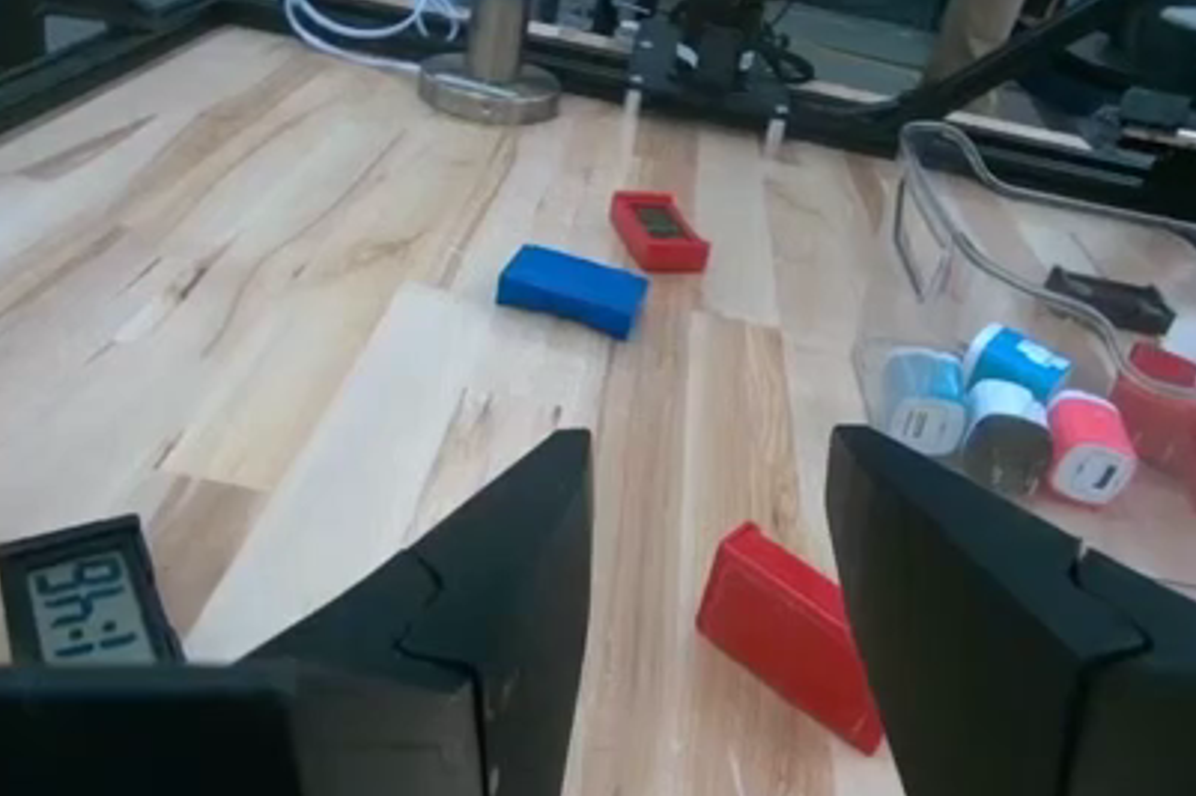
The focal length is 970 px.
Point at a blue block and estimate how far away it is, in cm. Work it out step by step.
Position in the image: (553, 281)
Edges: (505, 270), (639, 309)
Span in pixels = sqrt((639 - 505)^2 + (309 - 270)^2) = 140 px
Actual span ≈ 6.3 cm
Depth = focal length * actual span / span in pixels = 970 * 6.3 / 140 = 43.6 cm
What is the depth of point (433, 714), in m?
0.048
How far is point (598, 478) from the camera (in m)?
0.347
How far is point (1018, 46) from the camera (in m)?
0.701
